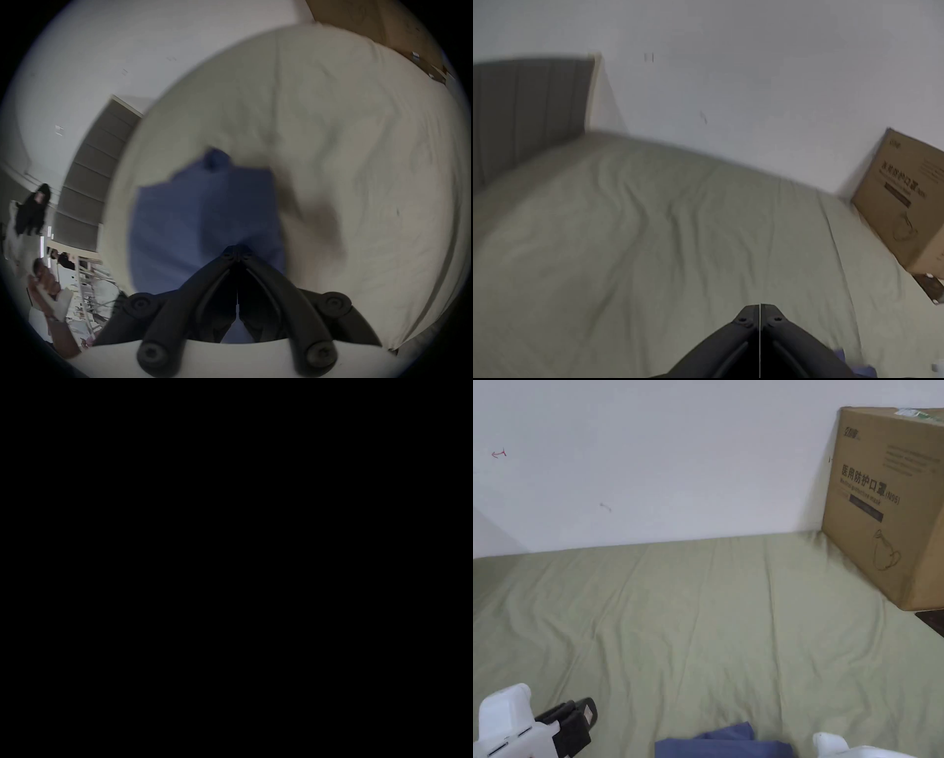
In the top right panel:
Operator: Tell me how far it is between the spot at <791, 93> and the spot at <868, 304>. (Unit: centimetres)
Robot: approximately 90.2cm
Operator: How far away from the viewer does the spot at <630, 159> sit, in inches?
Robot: approximately 31.2in
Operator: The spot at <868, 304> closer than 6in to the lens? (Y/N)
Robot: N
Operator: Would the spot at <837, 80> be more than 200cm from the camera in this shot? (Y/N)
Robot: N
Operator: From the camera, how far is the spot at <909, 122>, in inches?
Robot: approximately 33.6in
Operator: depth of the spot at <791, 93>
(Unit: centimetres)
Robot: approximately 91.2cm
